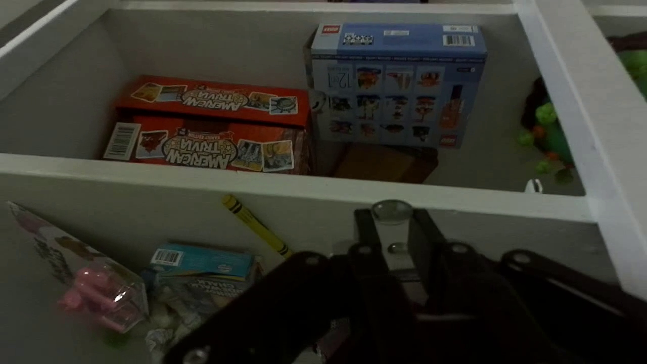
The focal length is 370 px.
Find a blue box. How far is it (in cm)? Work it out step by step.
Position in the image: (396, 72)
Endpoints: (310, 82), (478, 87)
Span in pixels = √((478 − 310)² + (87 − 82)²) = 168 px
Real span ≈ 19.2 cm
Depth = focal length × real span ÷ span in pixels = 370 × 19.2 ÷ 168 = 42.3 cm
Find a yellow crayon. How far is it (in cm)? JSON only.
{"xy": [232, 203], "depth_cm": 26.6}
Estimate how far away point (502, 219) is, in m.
0.24
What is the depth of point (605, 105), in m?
0.26
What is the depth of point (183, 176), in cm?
27.7
